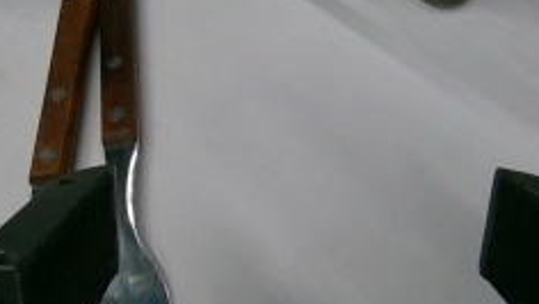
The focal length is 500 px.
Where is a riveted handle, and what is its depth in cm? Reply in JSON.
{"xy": [53, 152], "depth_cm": 17.6}
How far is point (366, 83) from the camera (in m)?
0.186
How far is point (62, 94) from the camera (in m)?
0.190
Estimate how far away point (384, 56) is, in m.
0.192
